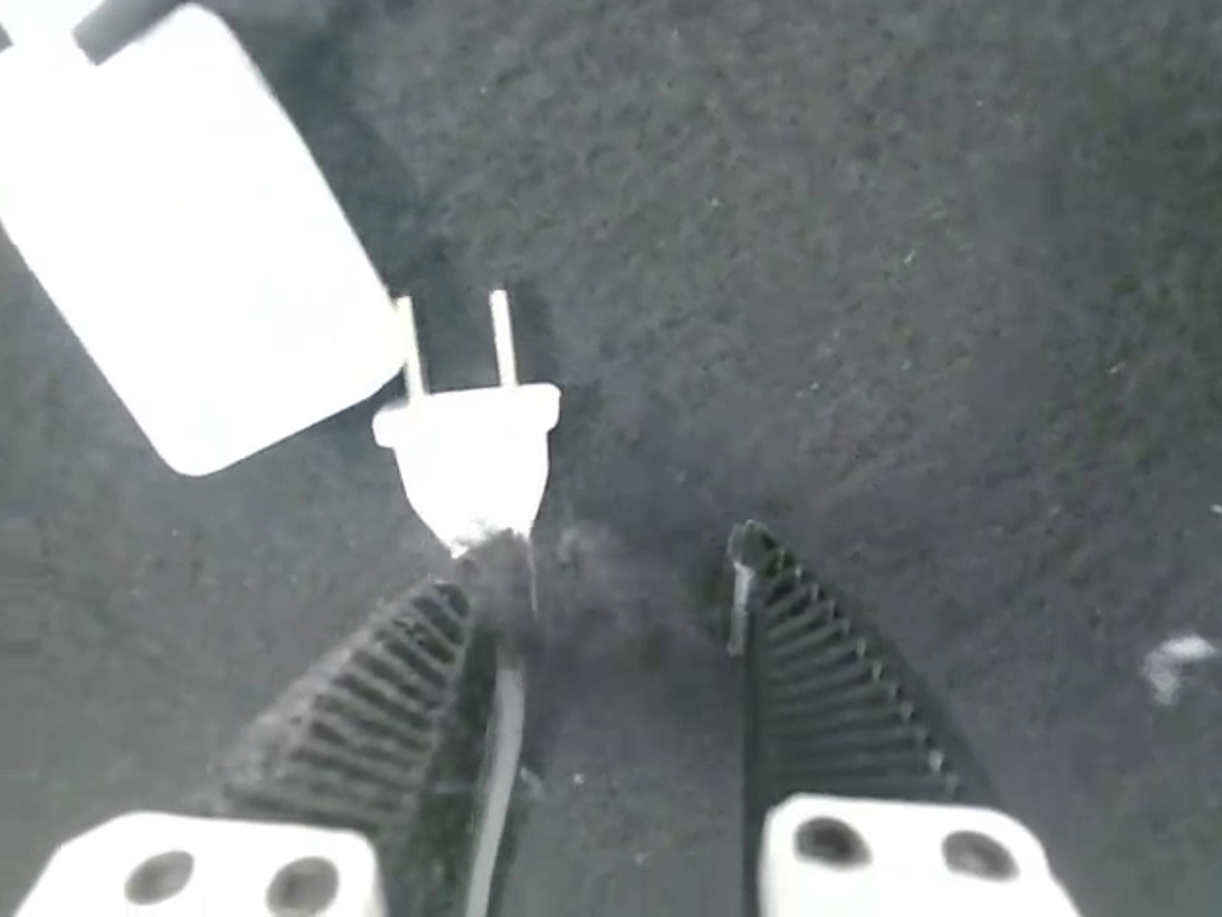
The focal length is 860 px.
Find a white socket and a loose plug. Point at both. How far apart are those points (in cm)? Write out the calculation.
White socket: at (193, 251), depth: about 10.5 cm
Loose plug: at (468, 461), depth: about 12.2 cm
Difference in the image plane: about 4.0 cm
Depth difference = 12.2 - 10.5 = 1.7 cm
Distance = sqrt(difference in the image plane^2 + depth difference^2) = sqrt(4.0^2 + 1.7^2) = 4.3 cm
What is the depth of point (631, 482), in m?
0.132
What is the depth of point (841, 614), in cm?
10.9
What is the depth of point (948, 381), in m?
0.127
